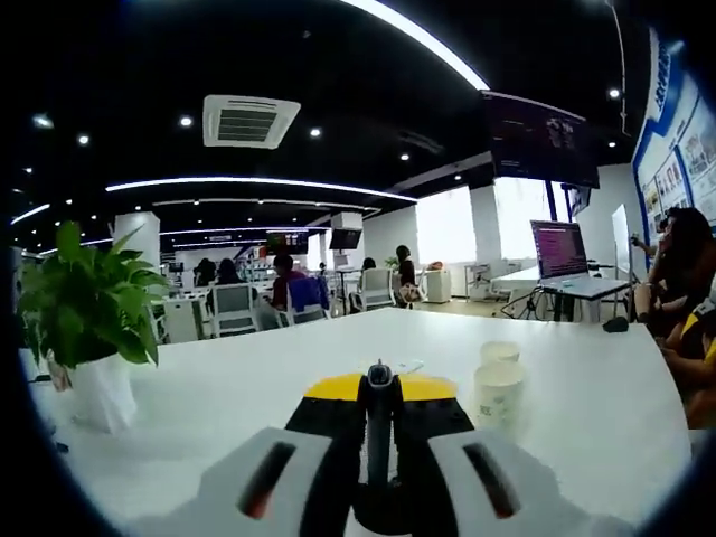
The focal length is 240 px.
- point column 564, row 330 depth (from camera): 20.4 in.
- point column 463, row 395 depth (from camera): 13.6 in.
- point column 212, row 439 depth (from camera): 8.7 in.
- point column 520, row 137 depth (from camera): 25.3 in.
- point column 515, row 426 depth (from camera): 9.0 in.
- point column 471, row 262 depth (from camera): 185.9 in.
